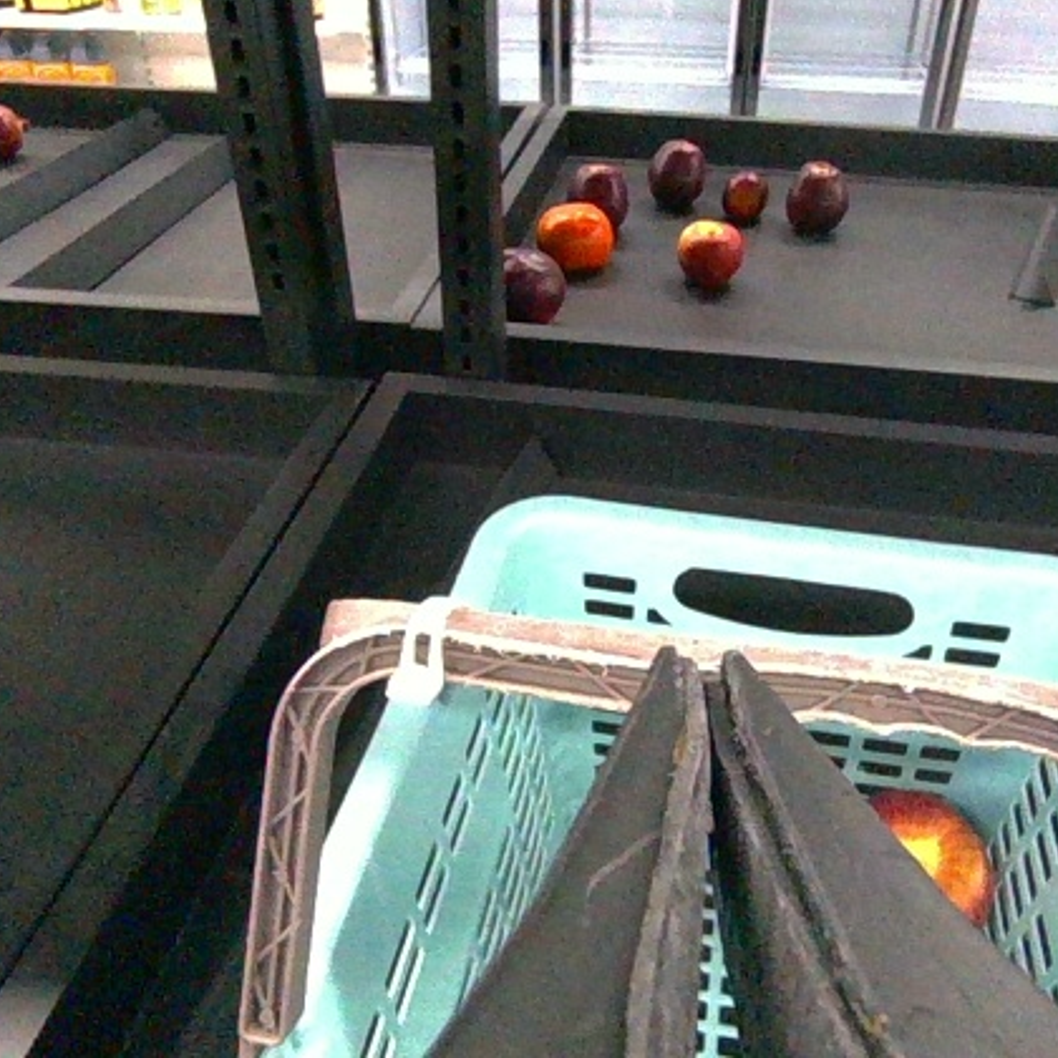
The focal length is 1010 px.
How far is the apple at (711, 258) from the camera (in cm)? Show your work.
Actual span ≈ 8.0 cm
Edge pixels: (711, 220), (711, 290)
Apparent span = 290 − 220 = 70 px
Distance from the camera = focal length × actual span ÷ apparent span = 1010 × 8.0 ÷ 70 = 115.4 cm
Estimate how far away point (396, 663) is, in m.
0.24
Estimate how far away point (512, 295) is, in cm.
100.9
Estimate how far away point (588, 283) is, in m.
1.15
